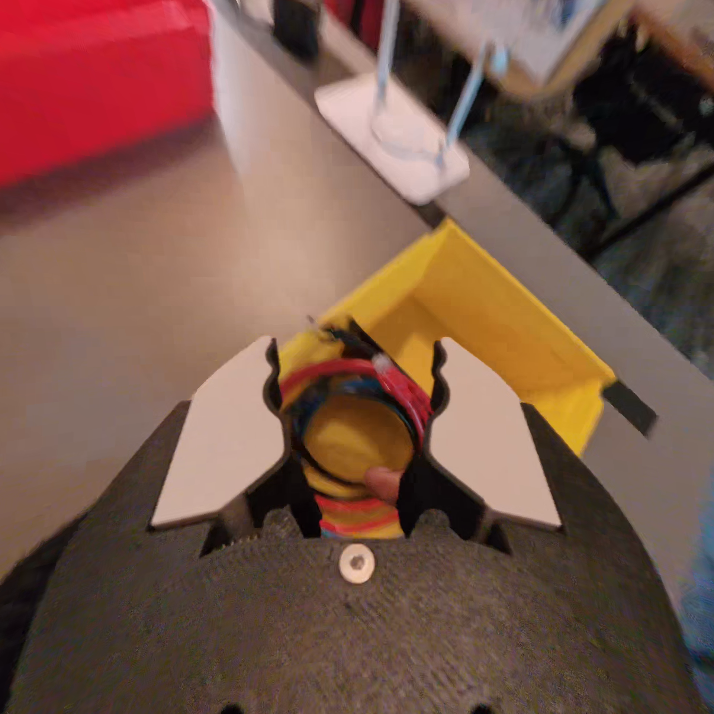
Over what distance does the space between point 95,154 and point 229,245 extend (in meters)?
0.178

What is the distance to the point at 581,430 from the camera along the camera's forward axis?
0.248 metres

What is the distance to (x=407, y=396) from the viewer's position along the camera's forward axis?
221mm

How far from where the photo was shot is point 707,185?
235.2cm

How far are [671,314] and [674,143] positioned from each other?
0.879 m

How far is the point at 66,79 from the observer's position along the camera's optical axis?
0.876 feet

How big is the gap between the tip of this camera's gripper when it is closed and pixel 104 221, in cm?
33.8

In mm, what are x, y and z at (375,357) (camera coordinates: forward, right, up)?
(221, 13, -1)

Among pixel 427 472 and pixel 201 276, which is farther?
pixel 201 276

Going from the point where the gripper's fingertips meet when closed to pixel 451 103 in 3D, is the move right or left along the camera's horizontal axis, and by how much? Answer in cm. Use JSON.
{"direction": "right", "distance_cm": 54.3}

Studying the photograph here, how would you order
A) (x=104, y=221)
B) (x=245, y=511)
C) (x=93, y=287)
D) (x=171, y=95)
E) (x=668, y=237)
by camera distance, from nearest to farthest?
(x=245, y=511) → (x=93, y=287) → (x=104, y=221) → (x=171, y=95) → (x=668, y=237)

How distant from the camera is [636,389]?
42.0 centimetres

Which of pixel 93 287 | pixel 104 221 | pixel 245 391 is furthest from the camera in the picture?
pixel 104 221

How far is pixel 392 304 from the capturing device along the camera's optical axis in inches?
13.88

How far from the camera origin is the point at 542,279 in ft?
1.485

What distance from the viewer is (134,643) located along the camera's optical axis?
0.135 ft

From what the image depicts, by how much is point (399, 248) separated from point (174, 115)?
1.034 feet

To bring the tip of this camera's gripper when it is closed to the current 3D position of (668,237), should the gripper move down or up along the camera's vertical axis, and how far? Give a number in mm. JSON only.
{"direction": "up", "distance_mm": 770}

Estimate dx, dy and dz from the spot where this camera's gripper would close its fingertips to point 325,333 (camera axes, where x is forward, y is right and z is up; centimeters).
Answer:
(6.7, -2.2, 0.8)

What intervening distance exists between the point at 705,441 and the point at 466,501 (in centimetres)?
58.9

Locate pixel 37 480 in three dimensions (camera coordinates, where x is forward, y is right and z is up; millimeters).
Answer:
(229, -244, -94)

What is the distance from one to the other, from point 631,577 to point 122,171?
0.487 m

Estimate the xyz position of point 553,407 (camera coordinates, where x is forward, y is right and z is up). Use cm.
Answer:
(29.7, 19.5, -5.0)

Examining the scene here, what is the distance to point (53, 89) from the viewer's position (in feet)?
0.874

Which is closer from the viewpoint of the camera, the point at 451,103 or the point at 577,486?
the point at 577,486

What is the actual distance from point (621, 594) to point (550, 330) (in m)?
0.282

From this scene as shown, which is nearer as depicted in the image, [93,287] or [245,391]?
[245,391]
